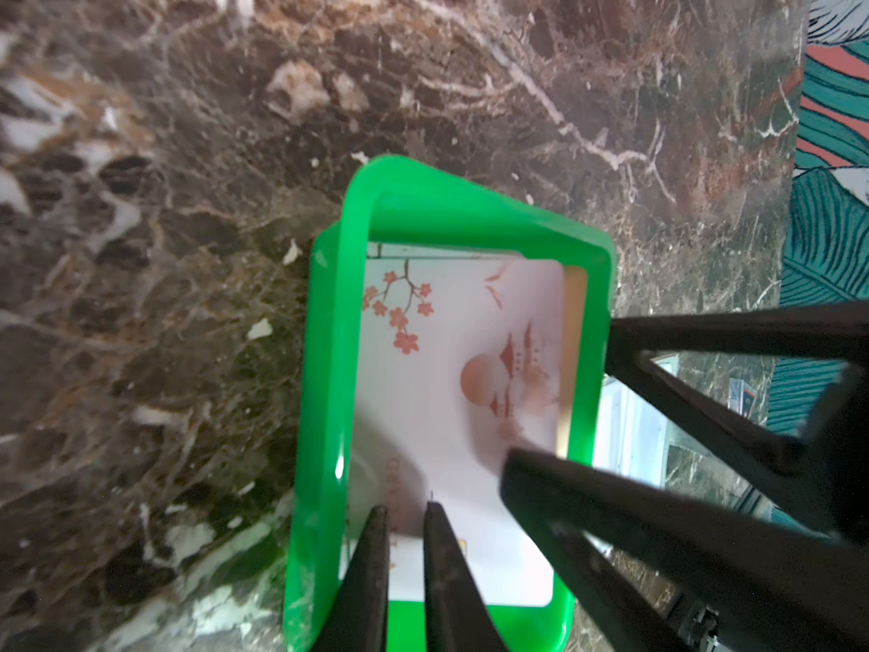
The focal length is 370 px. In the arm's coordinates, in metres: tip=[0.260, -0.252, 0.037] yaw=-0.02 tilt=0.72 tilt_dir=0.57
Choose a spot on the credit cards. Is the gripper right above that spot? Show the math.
Credit cards: at (455, 367)
Where the gripper would land: (399, 526)
Gap right in the picture ≈ 0.013 m
Gap up in the picture ≈ 0.037 m
Picture right, in the arm's axes = (cos(yaw), sin(yaw)) = (cos(-0.02), sin(-0.02)) = (1.000, -0.020)
Picture up, in the arm's axes = (-sin(yaw), cos(yaw)) = (0.020, 1.000)
Move = gap right × picture right + gap up × picture up = 0.013 × (1.000, -0.020) + 0.037 × (0.020, 1.000) = (0.014, 0.037) m
Target = tip + move = (0.260, -0.252) + (0.014, 0.037) = (0.274, -0.215) m
Distance to move = √(0.014² + 0.037²) = 0.040 m
Lined up (within 0.02 m)? 0.040 ≥ 0.02, so no
